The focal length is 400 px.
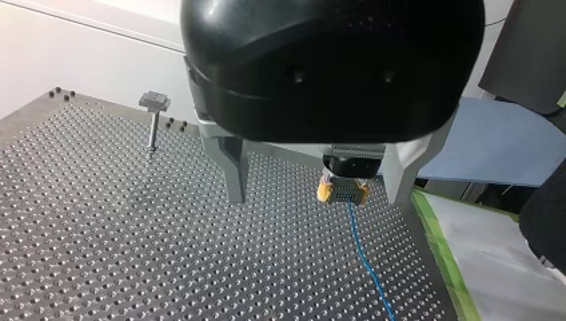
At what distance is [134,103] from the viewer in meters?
1.33

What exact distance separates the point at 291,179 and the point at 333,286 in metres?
0.29

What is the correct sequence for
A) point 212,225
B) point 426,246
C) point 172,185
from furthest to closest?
point 426,246 > point 172,185 > point 212,225

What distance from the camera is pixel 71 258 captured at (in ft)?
1.62

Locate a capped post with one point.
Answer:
(152, 121)

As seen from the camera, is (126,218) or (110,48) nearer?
(126,218)

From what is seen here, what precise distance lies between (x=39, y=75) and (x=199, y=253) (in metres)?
1.02

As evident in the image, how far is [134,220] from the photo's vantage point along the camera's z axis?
1.927 ft

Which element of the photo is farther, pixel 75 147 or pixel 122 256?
pixel 75 147

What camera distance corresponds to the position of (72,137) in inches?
28.67

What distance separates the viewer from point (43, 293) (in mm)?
443

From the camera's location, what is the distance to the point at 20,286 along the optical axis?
1.451ft

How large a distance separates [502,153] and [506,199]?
400mm

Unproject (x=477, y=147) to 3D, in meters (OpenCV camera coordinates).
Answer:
(0.500, -0.067, 1.073)

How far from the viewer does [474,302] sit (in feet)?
2.13

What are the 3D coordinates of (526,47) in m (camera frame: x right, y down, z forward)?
(0.744, -0.391, 1.266)

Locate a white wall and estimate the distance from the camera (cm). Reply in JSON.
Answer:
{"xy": [68, 60], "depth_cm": 124.5}

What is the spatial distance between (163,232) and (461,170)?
28.26 inches

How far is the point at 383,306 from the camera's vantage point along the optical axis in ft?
1.90
